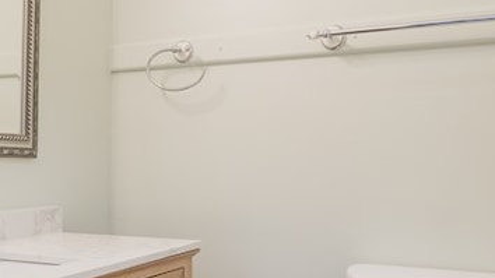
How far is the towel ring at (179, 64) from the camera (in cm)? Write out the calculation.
Endpoints: (145, 74), (194, 48)
Physical size: about 17.5 cm
Size in pixels = sqrt((194 - 145)^2 + (74 - 48)^2) = 55 px
Focal length: about 620 px
Distance = focal length * physical size / size in pixels = 620 * 17.5 / 55 = 197.3 cm
